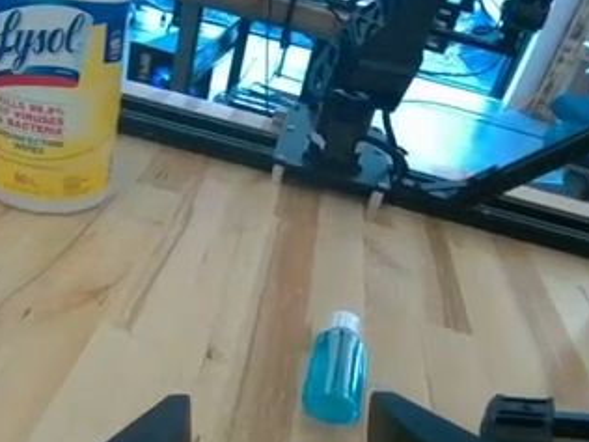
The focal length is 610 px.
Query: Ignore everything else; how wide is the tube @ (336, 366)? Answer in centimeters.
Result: 3.6cm
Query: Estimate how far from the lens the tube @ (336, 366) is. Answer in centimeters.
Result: 37.1cm
